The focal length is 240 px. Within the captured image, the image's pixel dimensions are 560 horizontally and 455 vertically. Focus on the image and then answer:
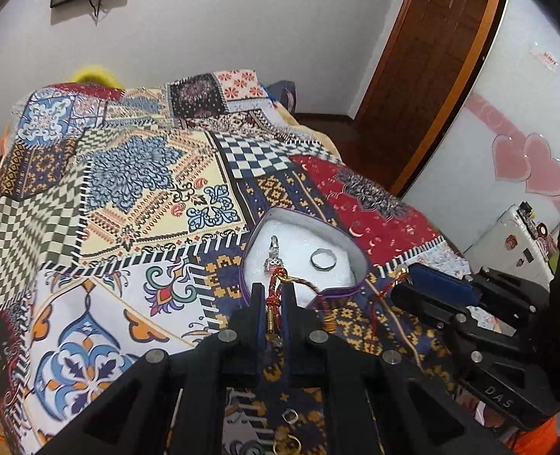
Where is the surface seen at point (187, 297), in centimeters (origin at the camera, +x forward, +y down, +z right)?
(16.8, 5.4, -7.2)

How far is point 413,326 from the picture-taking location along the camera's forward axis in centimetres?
17.2

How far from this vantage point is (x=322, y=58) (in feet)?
4.519

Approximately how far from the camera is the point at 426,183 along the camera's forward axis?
40.39 inches

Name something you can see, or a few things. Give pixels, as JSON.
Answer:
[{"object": "red-gold cord bracelet", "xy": [274, 310]}]

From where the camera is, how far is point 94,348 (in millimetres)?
105

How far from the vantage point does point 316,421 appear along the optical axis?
11.9 centimetres

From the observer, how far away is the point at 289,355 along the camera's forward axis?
0.072 m

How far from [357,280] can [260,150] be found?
218 millimetres

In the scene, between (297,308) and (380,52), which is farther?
(380,52)

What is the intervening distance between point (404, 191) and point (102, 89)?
4.547 feet

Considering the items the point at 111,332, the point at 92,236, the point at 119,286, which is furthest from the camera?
the point at 92,236

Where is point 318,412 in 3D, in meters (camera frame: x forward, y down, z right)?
(0.125, 0.128, 0.028)

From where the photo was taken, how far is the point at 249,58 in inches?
45.48

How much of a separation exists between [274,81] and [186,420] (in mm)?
1694

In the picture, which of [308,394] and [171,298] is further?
[171,298]

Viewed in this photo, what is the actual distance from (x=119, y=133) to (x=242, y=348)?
390 millimetres

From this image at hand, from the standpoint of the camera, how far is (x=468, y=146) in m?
0.761
